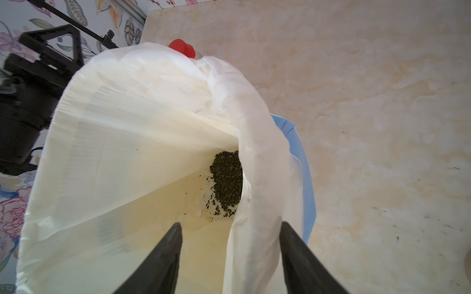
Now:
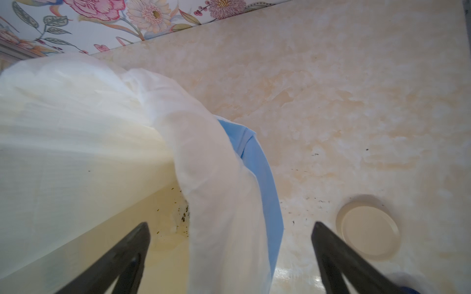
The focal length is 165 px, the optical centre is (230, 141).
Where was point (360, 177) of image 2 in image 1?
out of view
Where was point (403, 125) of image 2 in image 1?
out of view
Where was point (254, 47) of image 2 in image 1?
[389, 20]
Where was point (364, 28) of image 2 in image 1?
out of view
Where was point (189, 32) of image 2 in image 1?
out of view
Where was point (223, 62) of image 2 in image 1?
[338, 33]
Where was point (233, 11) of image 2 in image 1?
out of view
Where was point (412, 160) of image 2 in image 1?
out of view
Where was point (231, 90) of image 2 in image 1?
[343, 67]
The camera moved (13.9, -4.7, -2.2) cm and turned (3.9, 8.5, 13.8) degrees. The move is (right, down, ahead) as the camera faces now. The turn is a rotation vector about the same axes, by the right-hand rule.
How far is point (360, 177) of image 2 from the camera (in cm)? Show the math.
In image 1: out of view, so can't triangulate
Estimated depth ≈ 29.6 cm
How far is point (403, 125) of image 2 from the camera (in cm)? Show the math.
In image 1: out of view, so can't triangulate
Estimated depth ≈ 28.5 cm
